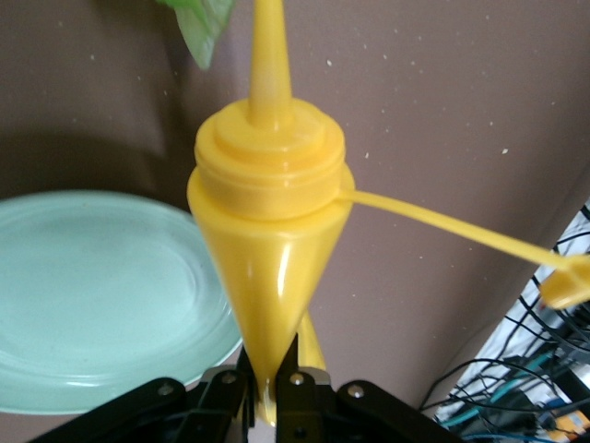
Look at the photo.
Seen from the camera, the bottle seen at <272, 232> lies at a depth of 10.8 cm.
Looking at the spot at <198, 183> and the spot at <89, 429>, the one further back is the spot at <198, 183>.
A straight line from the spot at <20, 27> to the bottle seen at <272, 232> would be 14.2 cm long.
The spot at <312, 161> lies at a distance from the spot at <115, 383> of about 27.7 cm.
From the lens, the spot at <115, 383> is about 28.4 cm away.
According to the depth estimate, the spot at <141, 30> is 16.1 cm from the camera.
